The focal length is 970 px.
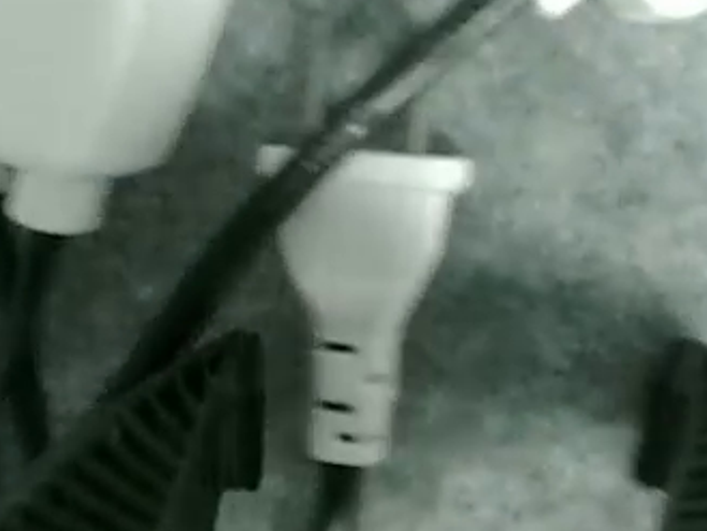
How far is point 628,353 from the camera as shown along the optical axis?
11.0cm

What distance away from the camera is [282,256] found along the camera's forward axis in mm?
117

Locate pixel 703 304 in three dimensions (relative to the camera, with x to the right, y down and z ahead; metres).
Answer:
(0.038, 0.004, 0.108)

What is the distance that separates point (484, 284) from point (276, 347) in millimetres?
27

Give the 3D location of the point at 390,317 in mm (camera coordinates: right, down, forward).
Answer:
(4, 6, 113)

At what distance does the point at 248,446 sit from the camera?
11.6cm

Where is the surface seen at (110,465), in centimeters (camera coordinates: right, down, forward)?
(-2.4, 2.0, 9.8)

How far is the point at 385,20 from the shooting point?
0.109 metres

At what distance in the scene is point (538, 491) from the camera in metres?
0.114

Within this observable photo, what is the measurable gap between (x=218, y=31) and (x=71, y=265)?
0.035 m

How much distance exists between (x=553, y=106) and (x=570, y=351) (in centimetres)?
2.8

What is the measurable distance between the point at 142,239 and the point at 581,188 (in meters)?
0.052

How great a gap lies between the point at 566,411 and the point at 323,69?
0.048m

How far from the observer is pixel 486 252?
0.363ft

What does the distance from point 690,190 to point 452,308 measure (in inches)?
1.15

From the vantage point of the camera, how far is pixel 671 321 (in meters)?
0.109

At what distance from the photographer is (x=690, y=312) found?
10.8 cm

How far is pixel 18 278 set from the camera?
0.390 feet
